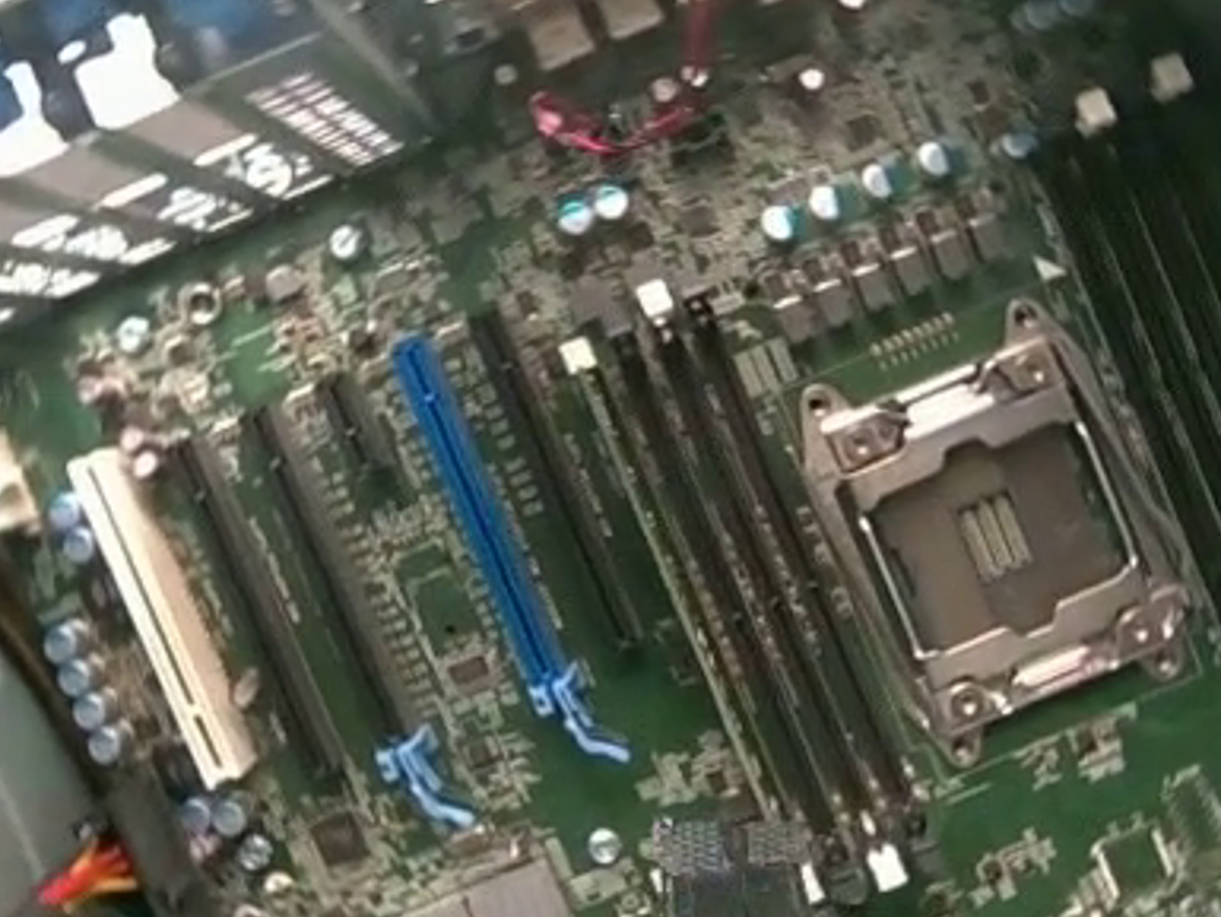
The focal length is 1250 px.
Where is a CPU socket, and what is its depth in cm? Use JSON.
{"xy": [994, 518], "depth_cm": 31.3}
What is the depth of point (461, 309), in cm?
31.3
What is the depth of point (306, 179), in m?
0.295
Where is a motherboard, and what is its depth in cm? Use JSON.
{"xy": [845, 464], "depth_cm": 30.8}
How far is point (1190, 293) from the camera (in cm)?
31.0
